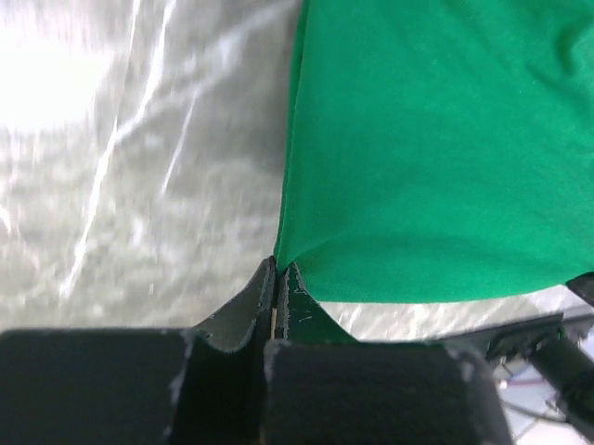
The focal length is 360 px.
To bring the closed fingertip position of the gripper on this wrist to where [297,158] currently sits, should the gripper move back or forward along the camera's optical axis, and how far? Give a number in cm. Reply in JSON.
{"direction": "forward", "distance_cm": 3.6}

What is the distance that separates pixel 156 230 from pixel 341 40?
0.14 m

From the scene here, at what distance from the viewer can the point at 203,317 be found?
26.0 cm

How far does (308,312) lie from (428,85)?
15.5 cm

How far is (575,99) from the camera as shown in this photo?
222 millimetres

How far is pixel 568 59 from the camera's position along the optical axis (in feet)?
0.68

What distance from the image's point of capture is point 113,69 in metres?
0.15

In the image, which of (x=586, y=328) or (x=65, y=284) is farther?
(x=586, y=328)

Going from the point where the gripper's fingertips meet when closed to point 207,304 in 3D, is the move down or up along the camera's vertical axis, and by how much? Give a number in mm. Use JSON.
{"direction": "down", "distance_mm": 38}

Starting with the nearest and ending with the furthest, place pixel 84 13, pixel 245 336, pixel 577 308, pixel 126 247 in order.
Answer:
1. pixel 245 336
2. pixel 84 13
3. pixel 126 247
4. pixel 577 308

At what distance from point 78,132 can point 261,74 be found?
0.287 ft

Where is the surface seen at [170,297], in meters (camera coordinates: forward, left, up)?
(0.238, 0.082, -0.048)

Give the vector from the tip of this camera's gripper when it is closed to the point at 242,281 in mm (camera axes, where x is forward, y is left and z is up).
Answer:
(102, 31, -21)

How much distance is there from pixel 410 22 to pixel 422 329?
30.1 cm

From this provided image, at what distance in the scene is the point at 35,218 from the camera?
0.18 meters

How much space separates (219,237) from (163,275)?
0.141 ft

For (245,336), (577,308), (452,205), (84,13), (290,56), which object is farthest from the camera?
(577,308)

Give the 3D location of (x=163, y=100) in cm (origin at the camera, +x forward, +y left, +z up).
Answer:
(16.6, 6.1, 5.7)

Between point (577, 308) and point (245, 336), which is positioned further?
point (577, 308)

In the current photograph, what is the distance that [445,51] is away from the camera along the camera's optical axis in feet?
0.61

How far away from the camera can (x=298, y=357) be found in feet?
0.11

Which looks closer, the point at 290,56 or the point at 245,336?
the point at 245,336

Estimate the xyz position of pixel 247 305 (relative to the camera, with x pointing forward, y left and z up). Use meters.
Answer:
(0.095, 0.013, -0.021)

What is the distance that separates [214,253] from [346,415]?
0.678ft

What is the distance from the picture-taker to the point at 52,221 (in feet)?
0.60

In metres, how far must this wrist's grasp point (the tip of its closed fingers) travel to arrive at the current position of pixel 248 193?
0.07

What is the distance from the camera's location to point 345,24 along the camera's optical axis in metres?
0.17
